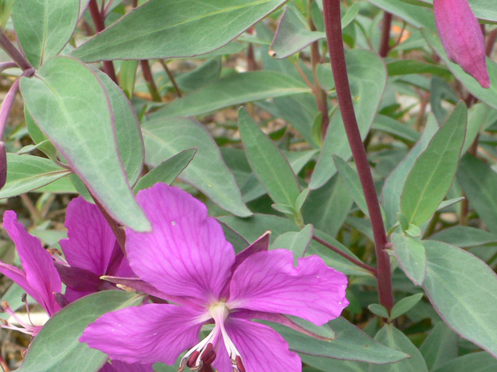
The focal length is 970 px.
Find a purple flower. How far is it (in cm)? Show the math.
Position in the image: (219, 302)
Opposite edges: (126, 250), (300, 364)
Size in the image = √((300 − 126)² + (364 − 250)²) = 208 px
Physical size ≈ 4.1 cm
Distance from the camera = focal length × physical size / size in the image = 970 × 4.1 / 208 = 19.1 cm
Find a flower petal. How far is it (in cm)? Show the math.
Position in the image: (146, 333)
Opposite edges: (79, 338), (200, 327)
Size in the image = √((200 − 79)² + (338 − 327)²) = 121 px
Physical size ≈ 2.4 cm
Distance from the camera = focal length × physical size / size in the image = 970 × 2.4 / 121 = 19.2 cm
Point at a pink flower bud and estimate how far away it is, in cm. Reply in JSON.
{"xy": [461, 33], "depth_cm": 17.6}
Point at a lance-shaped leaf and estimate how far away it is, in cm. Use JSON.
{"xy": [481, 0], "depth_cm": 19.3}
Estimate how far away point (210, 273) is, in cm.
19.1
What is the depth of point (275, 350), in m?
0.20
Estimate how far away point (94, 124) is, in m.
0.17
